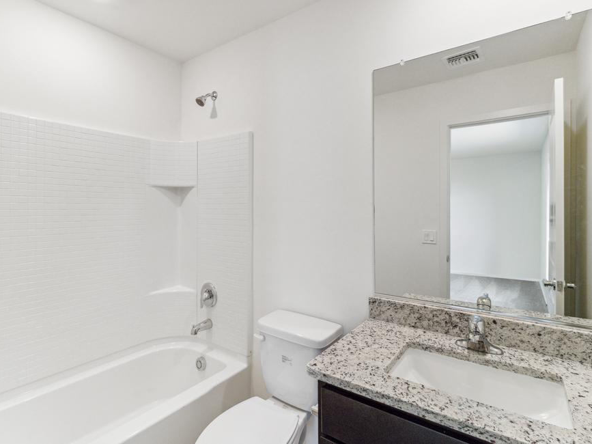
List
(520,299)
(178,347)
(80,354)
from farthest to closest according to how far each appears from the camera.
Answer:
(178,347), (80,354), (520,299)

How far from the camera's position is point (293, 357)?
1528 mm

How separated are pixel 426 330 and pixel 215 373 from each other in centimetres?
135

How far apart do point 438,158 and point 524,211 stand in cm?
39

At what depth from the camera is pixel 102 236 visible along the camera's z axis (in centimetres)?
193

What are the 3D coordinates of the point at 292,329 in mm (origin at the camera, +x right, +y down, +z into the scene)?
(-18, 541, 1550)

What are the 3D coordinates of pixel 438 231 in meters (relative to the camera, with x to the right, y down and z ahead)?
(0.64, 0.04, 1.39)

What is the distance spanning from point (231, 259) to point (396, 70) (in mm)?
1442

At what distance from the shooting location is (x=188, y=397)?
158cm

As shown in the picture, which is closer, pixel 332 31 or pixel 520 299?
pixel 520 299

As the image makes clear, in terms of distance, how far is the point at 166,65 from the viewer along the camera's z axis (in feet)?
7.53

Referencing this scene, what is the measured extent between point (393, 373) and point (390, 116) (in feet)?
3.64

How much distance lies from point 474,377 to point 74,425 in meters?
2.02

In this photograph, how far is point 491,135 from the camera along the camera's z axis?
4.04 ft

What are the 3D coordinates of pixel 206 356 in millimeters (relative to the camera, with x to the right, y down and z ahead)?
(-603, 904, 2074)

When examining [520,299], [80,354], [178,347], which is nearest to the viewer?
[520,299]

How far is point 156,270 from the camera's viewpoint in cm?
221

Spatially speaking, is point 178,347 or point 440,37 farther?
point 178,347

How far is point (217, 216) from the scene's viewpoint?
6.91 feet

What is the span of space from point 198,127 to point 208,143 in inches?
8.8

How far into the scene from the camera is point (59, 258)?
68.9 inches

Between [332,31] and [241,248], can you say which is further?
[241,248]

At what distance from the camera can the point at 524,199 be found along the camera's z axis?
117cm
